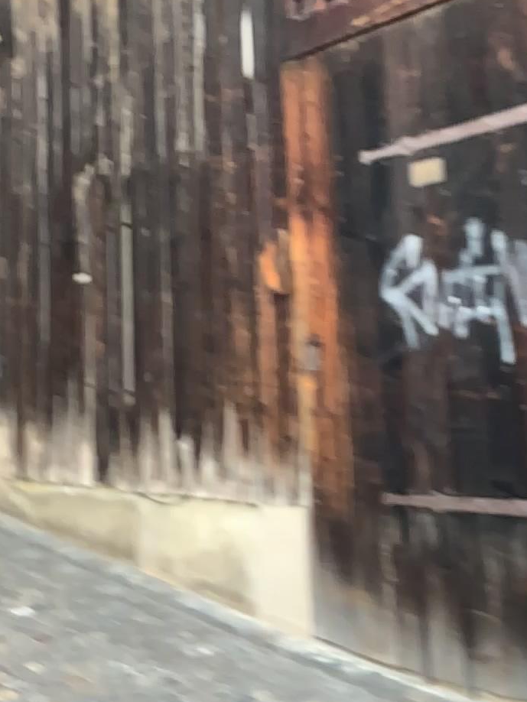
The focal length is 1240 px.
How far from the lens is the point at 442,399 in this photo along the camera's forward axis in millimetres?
4798

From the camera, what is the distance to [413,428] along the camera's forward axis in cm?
492

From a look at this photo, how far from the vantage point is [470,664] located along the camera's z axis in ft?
15.6

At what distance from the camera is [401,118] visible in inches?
193
